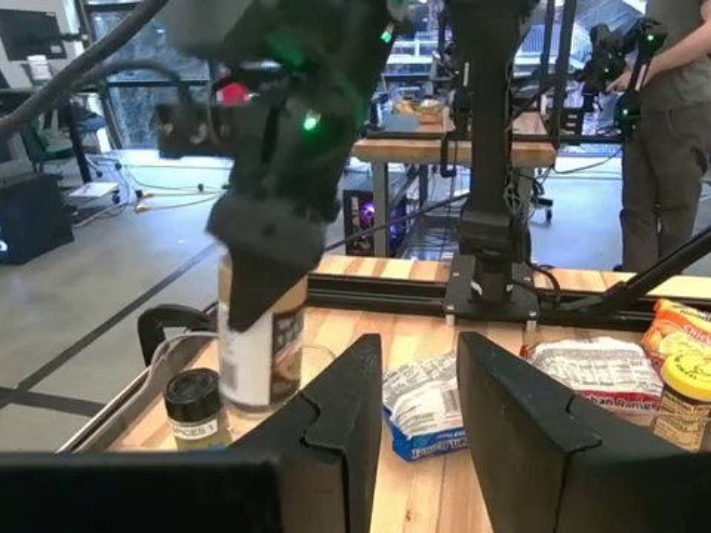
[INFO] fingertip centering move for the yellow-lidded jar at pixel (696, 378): 23 cm to the right, then 15 cm down
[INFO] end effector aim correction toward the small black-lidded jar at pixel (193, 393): 16 cm to the left, then 16 cm down
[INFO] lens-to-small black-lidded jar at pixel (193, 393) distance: 37 cm
